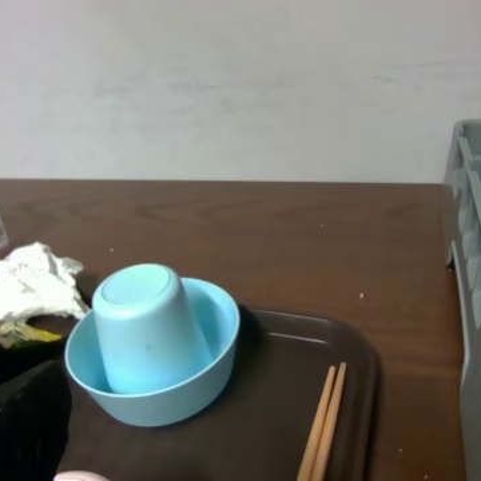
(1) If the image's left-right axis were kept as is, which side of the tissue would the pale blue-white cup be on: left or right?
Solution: right
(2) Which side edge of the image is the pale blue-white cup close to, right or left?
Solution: left
